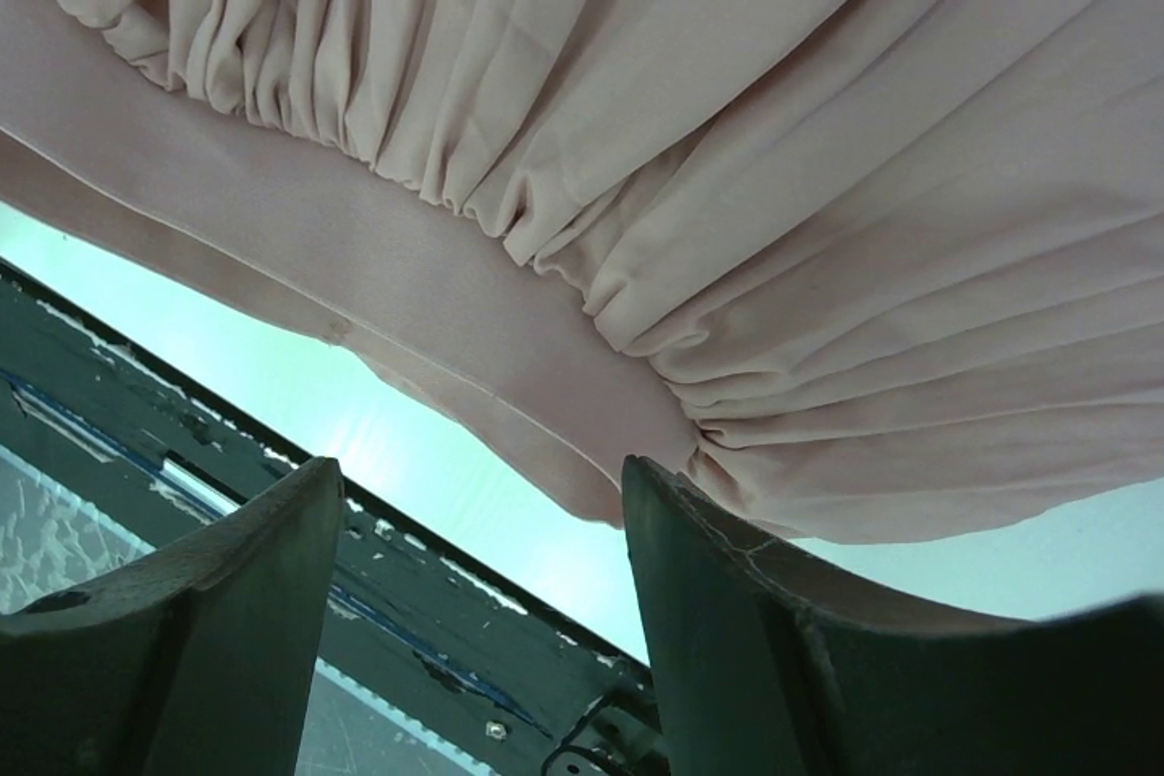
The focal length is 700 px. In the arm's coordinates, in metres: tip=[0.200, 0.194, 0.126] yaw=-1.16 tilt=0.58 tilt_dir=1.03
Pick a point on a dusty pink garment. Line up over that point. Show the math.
Dusty pink garment: pixel (839, 193)
Spot straight below the gripper: (547, 380)
Gap right in the picture ≈ 0.065 m
Gap up in the picture ≈ 0.052 m
Picture right, in the arm's axes = (cos(yaw), sin(yaw)) = (cos(-1.16), sin(-1.16)) = (0.399, -0.917)
Picture up, in the arm's axes = (-sin(yaw), cos(yaw)) = (0.917, 0.399)
Move = gap right × picture right + gap up × picture up = 0.065 × (0.399, -0.917) + 0.052 × (0.917, 0.399) = (0.074, -0.039) m
New position = tip + move = (0.200, 0.194) + (0.074, -0.039) = (0.274, 0.155) m
Length of the move = √(0.074² + (-0.039)²) = 0.084 m
Lined up before moving (within 0.02 m)? 0.084 ≥ 0.02, so no
